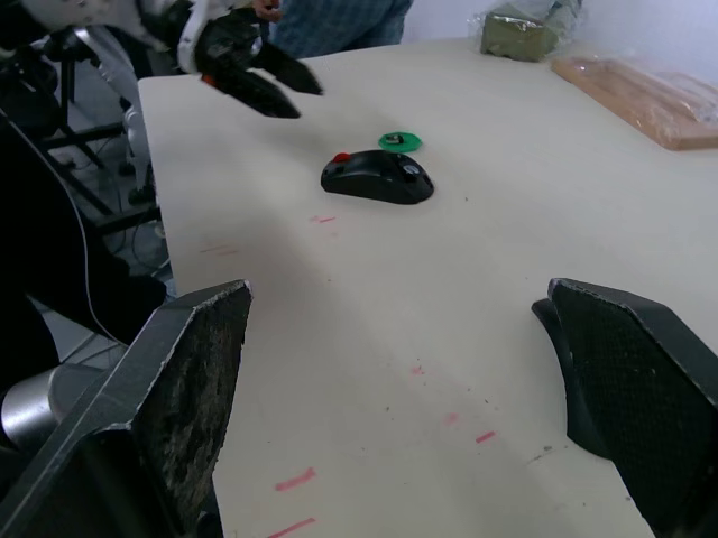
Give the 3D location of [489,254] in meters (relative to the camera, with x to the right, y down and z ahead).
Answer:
(0.104, -0.009, 0.350)

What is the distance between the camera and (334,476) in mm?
217

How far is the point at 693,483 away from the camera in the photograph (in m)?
0.06

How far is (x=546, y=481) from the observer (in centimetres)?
21.3

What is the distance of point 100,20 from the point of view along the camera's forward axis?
1.170 feet

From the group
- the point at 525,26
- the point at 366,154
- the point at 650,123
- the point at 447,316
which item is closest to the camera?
the point at 447,316

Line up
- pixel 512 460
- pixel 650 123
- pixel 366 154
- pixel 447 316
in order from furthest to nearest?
pixel 650 123
pixel 366 154
pixel 447 316
pixel 512 460

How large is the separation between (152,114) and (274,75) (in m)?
0.21

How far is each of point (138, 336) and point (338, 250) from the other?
11.46 inches

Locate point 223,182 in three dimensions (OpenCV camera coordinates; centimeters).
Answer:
(-13.4, -8.5, 44.5)

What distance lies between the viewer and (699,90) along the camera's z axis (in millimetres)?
598

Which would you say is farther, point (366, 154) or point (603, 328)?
point (366, 154)

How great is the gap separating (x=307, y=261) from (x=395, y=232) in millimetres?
81

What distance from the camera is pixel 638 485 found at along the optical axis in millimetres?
72

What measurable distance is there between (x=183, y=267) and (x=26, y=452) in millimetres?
191

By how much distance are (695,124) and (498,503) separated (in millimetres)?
527

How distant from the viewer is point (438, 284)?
12.69 inches

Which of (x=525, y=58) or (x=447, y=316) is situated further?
(x=525, y=58)

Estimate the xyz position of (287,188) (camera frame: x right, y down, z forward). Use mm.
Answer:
(-68, -76, 434)

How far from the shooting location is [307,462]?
0.22 meters

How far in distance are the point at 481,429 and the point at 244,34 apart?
359 millimetres

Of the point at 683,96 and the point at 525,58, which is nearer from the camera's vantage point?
the point at 683,96

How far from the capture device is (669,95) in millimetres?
578
